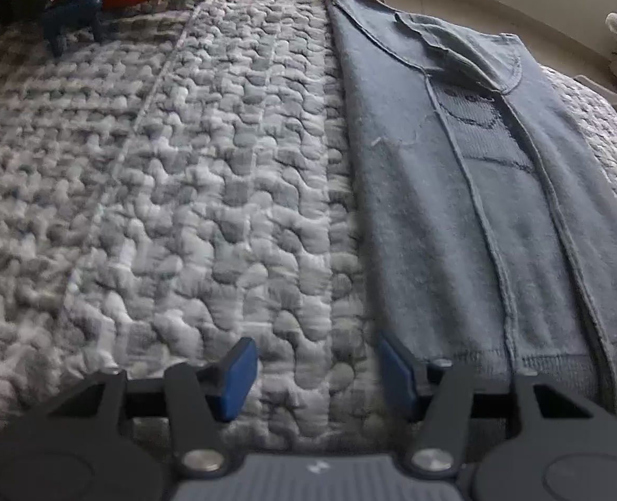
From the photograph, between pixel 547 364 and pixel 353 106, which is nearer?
pixel 547 364

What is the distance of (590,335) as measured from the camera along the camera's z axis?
0.708 ft

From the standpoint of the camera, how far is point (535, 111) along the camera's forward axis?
13.86 inches

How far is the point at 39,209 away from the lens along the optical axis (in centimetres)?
23.4

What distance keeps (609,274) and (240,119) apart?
312 mm

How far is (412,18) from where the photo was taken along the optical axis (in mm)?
415

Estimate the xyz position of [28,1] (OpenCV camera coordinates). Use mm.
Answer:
(-312, -276, 284)

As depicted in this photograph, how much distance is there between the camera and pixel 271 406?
0.608 feet

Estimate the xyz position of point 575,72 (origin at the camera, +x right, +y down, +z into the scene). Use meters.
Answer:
(1.386, -0.938, 1.547)

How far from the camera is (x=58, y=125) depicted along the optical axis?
28.2 centimetres

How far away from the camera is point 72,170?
0.840 feet

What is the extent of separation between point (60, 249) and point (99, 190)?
52 mm

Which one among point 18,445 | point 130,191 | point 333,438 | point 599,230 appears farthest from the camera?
point 599,230

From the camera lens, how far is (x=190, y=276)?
205mm

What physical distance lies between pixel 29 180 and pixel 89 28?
251mm

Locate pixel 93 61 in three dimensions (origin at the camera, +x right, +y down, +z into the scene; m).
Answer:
(-0.229, -0.201, 0.338)

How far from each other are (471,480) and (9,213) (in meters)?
0.312

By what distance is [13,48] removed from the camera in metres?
0.327

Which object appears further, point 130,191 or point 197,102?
point 197,102

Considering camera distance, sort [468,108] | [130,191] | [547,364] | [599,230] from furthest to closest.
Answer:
[468,108], [599,230], [130,191], [547,364]

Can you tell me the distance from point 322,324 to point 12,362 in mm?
179

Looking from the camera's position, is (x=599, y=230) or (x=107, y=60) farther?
(x=107, y=60)

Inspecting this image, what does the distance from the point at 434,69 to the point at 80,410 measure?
1.290ft
